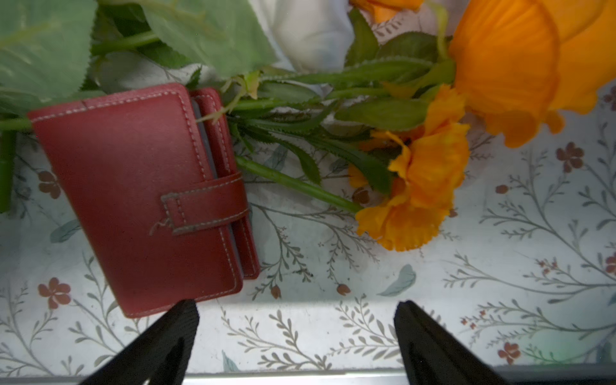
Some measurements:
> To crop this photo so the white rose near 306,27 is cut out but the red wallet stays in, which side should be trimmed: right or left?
Right
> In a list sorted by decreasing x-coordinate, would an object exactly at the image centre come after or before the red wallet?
Before
